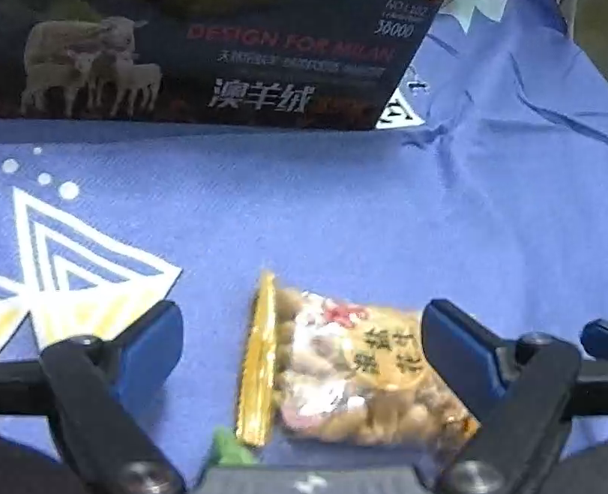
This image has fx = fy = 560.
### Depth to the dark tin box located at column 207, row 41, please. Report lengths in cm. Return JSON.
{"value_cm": 21.1}

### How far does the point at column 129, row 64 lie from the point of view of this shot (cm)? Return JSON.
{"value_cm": 20.7}

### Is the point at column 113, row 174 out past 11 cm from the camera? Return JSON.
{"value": true}

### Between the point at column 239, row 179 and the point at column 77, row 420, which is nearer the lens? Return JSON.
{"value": "point at column 77, row 420"}

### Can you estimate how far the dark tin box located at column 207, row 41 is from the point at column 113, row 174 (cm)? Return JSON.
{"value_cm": 6.5}

